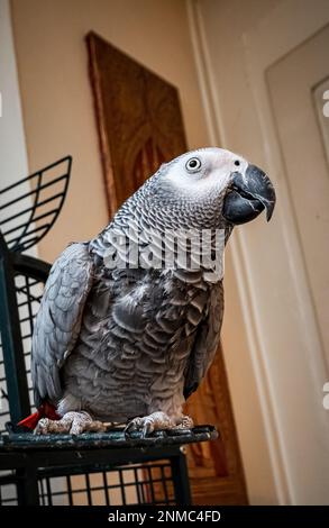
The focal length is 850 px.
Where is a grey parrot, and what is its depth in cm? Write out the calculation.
Position in the image: (146, 303)
Endpoints: (63, 431), (229, 153)
Span in the image = sqrt((229 - 63)^2 + (431 - 153)^2) = 324 px
True span: about 24.0 cm
Depth = focal length * true span / span in the image = 850 * 24.0 / 324 = 63.0 cm
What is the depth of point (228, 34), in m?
0.72
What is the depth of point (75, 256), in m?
0.63
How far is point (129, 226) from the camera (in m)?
0.64
